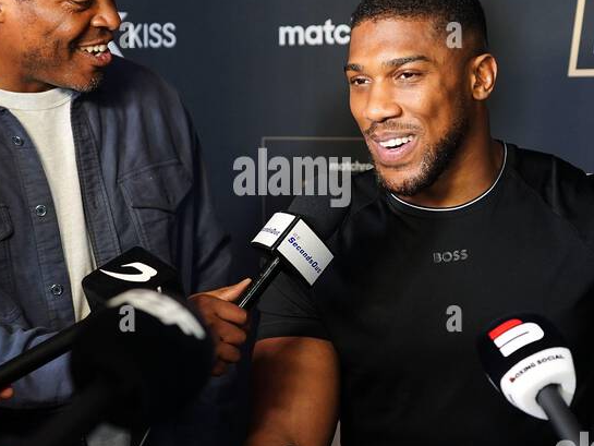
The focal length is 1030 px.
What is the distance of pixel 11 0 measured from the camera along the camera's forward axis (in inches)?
59.1

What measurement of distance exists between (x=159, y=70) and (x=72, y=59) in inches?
32.4

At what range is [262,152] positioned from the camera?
7.36 feet

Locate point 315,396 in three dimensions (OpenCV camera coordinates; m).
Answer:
(0.03, 0.26, 1.53)

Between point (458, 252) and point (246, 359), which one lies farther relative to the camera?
point (246, 359)

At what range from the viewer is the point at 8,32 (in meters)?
1.51

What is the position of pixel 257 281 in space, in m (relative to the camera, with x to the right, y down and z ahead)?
(-0.05, 0.08, 1.33)

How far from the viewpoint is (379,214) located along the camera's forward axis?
1.62m

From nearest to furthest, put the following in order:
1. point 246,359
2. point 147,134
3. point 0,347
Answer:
point 0,347, point 147,134, point 246,359

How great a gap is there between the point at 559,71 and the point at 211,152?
2.52ft

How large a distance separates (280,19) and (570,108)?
64 cm

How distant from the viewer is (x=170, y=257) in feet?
5.25

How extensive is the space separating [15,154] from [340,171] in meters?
0.84

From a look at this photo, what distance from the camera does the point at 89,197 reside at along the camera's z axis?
1529mm

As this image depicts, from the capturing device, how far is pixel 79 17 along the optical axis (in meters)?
1.50

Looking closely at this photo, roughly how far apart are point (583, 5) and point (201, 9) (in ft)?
2.68

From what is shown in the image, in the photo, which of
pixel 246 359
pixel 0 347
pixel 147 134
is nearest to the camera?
pixel 0 347

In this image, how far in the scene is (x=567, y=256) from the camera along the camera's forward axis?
1528 millimetres

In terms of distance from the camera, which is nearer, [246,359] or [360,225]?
[360,225]

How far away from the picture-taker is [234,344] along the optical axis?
1.39 m

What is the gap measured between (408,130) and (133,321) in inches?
25.2

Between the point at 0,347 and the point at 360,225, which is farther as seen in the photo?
the point at 360,225

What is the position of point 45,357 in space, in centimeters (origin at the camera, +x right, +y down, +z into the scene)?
(-27, 15, 111)
